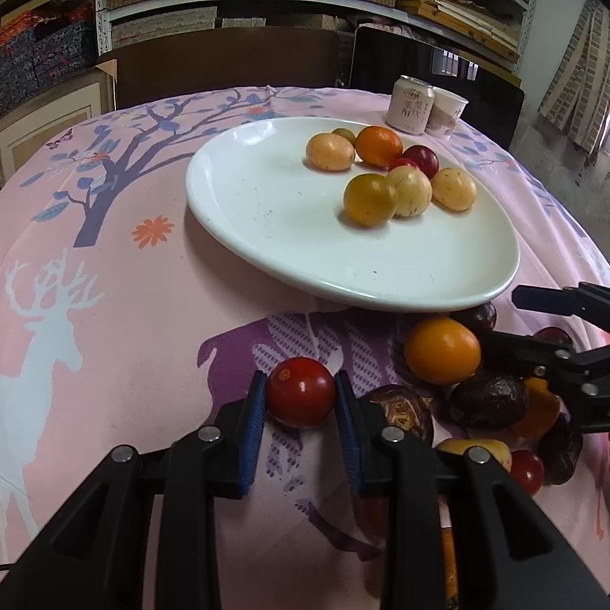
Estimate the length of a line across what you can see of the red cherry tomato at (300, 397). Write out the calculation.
Actual span ≈ 3.0 cm
Opposite edges: (300, 356), (300, 429)
Span in pixels = 429 − 356 = 73 px
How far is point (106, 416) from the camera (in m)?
0.11
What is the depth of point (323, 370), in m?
0.11
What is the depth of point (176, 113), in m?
0.33
